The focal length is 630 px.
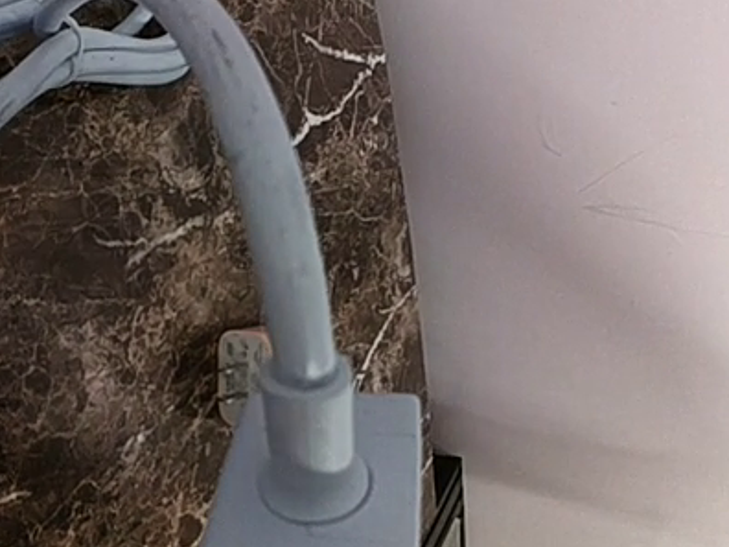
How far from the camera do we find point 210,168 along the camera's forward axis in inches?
10.28

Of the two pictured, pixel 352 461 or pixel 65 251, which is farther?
pixel 65 251

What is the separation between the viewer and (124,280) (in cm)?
21.6

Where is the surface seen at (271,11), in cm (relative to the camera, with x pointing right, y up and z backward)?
(-4.5, 13.2, -29.9)

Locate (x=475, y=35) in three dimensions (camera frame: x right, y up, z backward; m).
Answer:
(0.090, 0.186, -0.471)

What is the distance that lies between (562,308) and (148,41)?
0.434 meters

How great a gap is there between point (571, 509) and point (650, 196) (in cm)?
34.2

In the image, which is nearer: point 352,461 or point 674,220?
point 352,461

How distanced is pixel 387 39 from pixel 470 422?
37.3cm

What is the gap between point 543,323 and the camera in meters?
0.551

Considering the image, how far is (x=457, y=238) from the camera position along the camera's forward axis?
0.549 meters

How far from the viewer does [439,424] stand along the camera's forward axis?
24.95 inches

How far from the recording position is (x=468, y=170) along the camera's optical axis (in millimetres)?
519

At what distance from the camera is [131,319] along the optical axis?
21.9 cm

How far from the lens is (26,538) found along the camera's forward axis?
172mm

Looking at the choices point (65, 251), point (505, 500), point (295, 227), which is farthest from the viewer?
point (505, 500)

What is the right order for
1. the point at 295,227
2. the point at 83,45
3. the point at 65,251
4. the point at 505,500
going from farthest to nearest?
the point at 505,500
the point at 65,251
the point at 83,45
the point at 295,227

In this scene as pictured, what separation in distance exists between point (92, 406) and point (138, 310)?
0.132 feet

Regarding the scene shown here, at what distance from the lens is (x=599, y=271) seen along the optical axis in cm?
51.4

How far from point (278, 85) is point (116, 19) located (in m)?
0.119

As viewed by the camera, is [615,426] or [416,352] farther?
[615,426]

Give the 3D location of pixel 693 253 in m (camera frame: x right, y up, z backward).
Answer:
(0.273, 0.018, -0.478)

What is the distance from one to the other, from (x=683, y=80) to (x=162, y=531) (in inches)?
17.97
